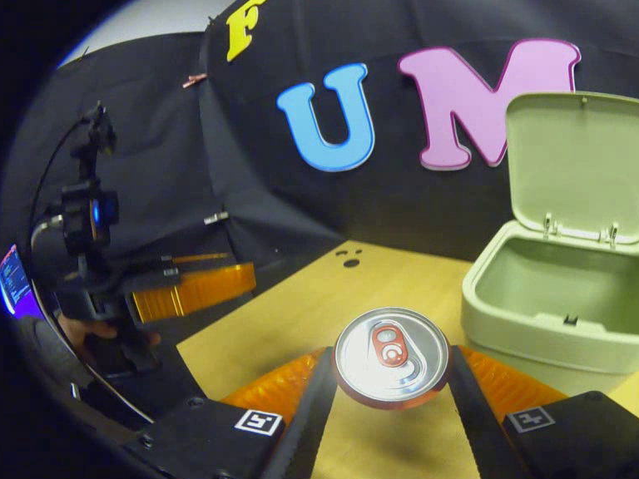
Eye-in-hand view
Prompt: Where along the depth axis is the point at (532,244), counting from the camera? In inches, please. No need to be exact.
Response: 10 in from the camera.

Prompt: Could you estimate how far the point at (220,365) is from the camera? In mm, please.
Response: Around 532 mm.

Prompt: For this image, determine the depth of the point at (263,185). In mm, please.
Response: About 998 mm from the camera.

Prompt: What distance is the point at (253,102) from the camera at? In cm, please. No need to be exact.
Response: Approximately 75 cm.

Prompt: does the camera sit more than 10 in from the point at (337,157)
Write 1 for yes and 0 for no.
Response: 1

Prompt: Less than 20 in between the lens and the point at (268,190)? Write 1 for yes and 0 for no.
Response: 0

